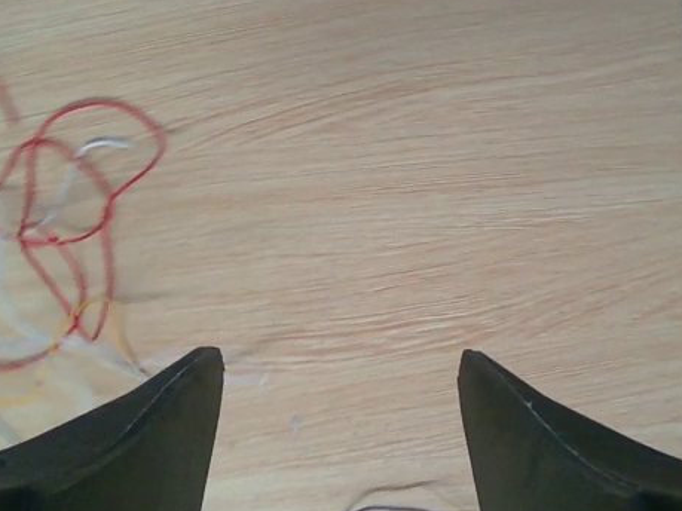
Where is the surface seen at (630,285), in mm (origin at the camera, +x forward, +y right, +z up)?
(299, 151, -16)

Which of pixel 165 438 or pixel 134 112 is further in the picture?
pixel 134 112

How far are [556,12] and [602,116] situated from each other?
0.058 meters

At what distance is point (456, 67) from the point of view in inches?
11.98

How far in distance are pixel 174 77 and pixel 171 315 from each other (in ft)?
0.406

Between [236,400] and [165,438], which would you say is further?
[236,400]

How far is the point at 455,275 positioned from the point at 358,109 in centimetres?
9.9

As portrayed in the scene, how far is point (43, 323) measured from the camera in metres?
0.312

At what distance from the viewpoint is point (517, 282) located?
0.989 ft

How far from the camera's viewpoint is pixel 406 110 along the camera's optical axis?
305 millimetres

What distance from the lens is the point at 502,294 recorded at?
302 mm

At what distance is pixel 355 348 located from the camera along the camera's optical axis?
1.000 ft

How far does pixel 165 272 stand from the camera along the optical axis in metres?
0.310

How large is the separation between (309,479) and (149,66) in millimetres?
233

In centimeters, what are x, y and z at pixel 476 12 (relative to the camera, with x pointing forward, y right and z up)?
(30.4, 6.9, 12.4)

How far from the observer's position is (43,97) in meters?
0.313

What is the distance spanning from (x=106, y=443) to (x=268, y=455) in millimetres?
237

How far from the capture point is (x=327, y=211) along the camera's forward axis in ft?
1.005

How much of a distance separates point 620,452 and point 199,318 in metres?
0.255

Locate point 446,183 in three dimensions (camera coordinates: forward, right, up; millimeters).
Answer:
(304, 55, 37)
